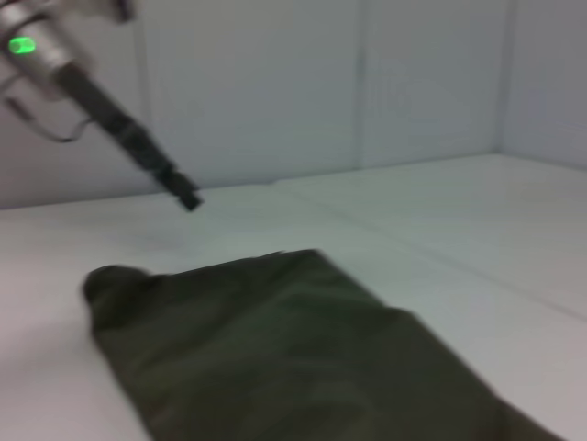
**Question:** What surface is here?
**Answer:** It is a plain white surface with pale panels behind it.

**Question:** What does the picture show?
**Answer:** A dark, greenish piece of fabric lies on a white surface, with part of a robot arm or tool reaching in from the upper left.

**Question:** If you measured from the camera, how much farther would the spot at pixel <371, 59> be than the point at <276, 349>, in mm? A rough figure will do.
**Answer:** 563mm

**Question:** Roughly how much farther back than the spot at pixel <479, 289> is the spot at pixel <556, 113>, in mm? A rough figure will do.
**Answer:** 585mm

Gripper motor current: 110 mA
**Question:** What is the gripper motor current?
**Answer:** The gripper motor current is 110 mA.

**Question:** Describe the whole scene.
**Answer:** A dark olive cloth is spread out on a plain white surface in front of pale wall panels. At the upper left, a piece of robotic equipment with a green light and a long black part points down towards the cloth. The image is rather blurry.

